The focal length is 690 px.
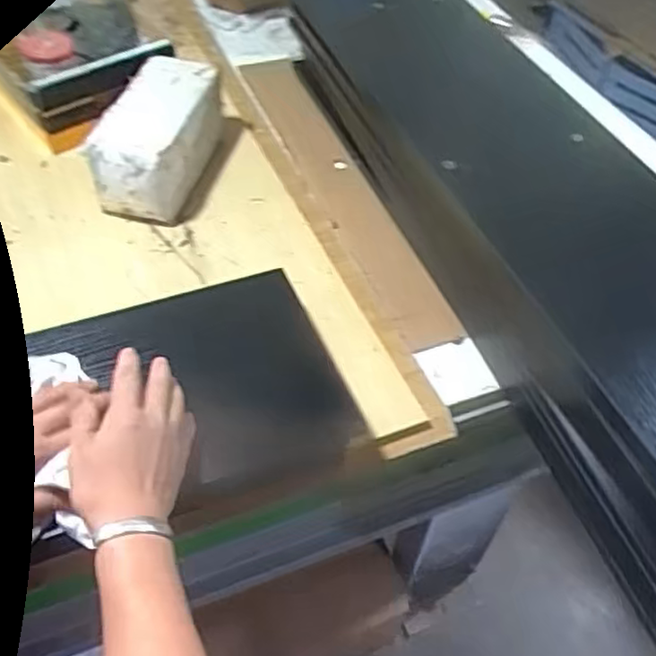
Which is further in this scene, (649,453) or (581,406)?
(581,406)

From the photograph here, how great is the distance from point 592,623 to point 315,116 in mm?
1218

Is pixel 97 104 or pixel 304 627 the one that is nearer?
pixel 97 104

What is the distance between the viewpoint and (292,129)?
1.140m

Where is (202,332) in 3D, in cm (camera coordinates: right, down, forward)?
(-12.8, 0.4, 70.4)

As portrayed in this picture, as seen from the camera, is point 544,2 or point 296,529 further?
point 544,2

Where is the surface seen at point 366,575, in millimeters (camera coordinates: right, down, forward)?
(70, 448, 1248)

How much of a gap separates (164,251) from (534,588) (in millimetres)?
1179

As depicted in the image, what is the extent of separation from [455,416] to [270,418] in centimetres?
20.8

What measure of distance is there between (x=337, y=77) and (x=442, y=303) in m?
0.489

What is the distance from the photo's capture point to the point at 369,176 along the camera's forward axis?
1.032 m

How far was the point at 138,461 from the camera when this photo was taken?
502 mm

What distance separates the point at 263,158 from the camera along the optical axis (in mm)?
1061

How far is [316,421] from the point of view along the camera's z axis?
2.191 feet

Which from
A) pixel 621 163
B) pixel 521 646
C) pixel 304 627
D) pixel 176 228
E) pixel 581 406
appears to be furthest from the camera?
pixel 521 646

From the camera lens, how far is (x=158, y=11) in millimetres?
1435

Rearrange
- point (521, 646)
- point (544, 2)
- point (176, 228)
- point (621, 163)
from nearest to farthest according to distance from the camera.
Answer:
point (621, 163) → point (176, 228) → point (521, 646) → point (544, 2)

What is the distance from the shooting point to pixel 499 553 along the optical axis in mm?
1610

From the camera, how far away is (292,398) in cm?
67.7

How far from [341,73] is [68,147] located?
432mm

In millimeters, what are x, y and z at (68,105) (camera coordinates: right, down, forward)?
(-363, -311, 964)

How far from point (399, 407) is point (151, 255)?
0.377m

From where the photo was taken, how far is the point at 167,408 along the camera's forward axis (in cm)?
56.0
